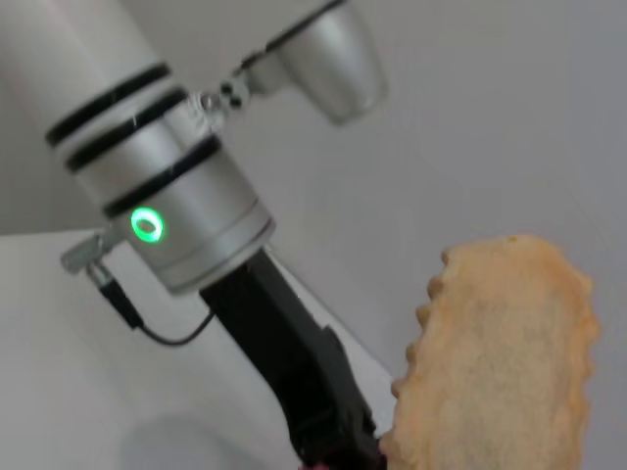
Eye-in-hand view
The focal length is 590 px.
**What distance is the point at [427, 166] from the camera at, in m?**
0.473

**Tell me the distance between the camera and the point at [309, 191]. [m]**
0.604

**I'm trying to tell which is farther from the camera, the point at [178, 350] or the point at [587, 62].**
point at [178, 350]

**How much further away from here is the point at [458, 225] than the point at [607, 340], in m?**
0.077

